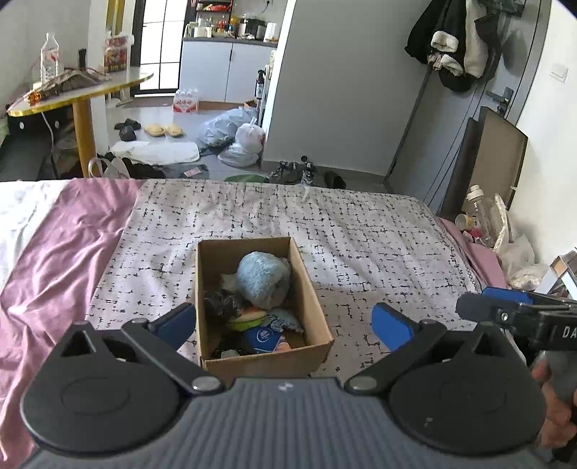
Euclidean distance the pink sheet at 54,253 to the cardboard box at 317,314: 56.1 centimetres.
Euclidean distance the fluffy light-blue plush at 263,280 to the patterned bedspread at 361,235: 36.3 centimetres.
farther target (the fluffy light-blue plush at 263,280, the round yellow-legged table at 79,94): The round yellow-legged table.
